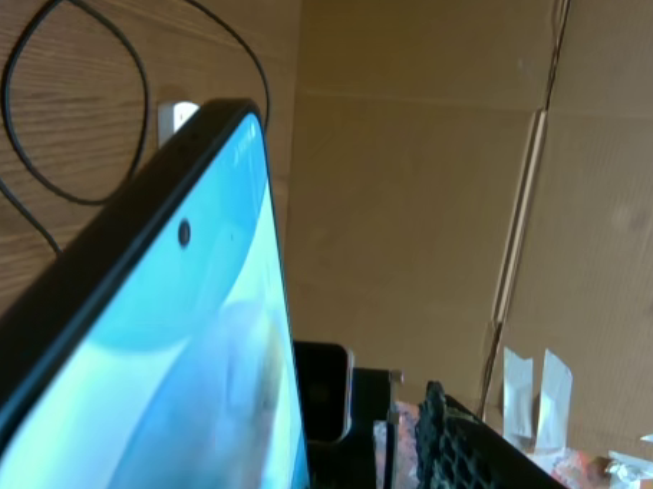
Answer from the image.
estimated depth of pixel [505, 369]: 89.0 cm
camera-to-pixel [391, 202] distance: 89.3 cm
farther-by pixel [304, 125] vs pixel [538, 76]: 15.6 cm
pixel [395, 136] z-depth: 86.3 cm
d(pixel [505, 369], pixel [391, 202]): 38.2 cm
pixel [604, 485] observed depth: 88.0 cm
distance camera to pixel [587, 450]: 87.6 cm
